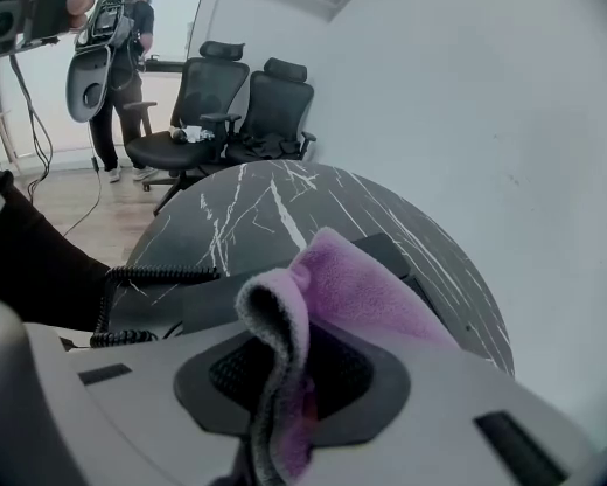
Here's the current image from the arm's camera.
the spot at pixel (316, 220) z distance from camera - 31.0 centimetres
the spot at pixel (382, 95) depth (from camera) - 68.6 centimetres
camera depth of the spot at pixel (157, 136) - 81.7 centimetres
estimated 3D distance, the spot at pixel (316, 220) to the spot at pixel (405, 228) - 25.8 centimetres
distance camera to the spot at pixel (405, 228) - 41.6 centimetres
